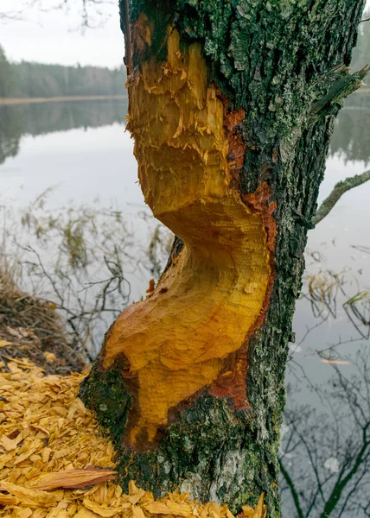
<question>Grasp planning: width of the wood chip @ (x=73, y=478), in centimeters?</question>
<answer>2.7 centimeters</answer>
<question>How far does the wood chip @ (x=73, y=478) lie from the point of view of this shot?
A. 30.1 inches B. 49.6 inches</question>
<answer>A. 30.1 inches</answer>
